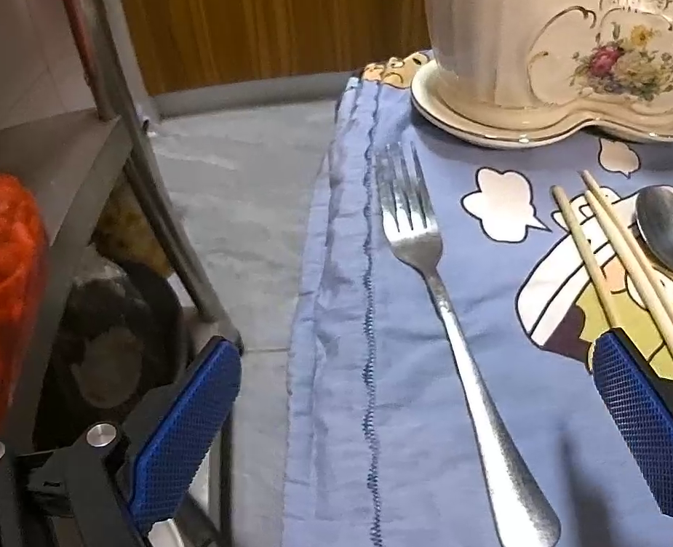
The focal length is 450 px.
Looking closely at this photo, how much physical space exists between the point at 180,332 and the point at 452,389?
52.1 centimetres

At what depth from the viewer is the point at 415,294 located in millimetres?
174

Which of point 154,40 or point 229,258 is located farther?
point 154,40

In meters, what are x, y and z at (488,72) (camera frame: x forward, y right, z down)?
(0.180, 0.067, -0.091)

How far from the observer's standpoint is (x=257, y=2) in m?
0.933

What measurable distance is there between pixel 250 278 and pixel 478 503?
0.755 meters

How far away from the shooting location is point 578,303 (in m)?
0.164

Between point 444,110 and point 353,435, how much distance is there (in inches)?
6.49

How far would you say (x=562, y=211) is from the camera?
0.193 meters

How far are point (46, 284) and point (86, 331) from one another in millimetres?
393

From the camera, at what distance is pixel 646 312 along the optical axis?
156 millimetres

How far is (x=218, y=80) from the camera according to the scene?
3.653 feet

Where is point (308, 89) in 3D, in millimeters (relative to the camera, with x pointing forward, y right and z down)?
(1147, -89, -495)

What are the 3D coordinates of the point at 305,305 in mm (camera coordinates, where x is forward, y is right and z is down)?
(180, -13, 13)

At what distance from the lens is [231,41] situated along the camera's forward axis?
1.019 metres

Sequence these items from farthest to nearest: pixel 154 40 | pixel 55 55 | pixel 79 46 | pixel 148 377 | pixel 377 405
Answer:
pixel 154 40 → pixel 55 55 → pixel 148 377 → pixel 79 46 → pixel 377 405

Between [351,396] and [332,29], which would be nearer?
[351,396]

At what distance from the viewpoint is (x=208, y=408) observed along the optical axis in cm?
10.1

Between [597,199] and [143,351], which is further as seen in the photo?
[143,351]

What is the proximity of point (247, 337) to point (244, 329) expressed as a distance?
0.018m

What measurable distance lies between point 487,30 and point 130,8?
111.4 cm

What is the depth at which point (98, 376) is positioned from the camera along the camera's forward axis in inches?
22.90

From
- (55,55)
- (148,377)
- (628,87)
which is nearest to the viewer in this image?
(628,87)
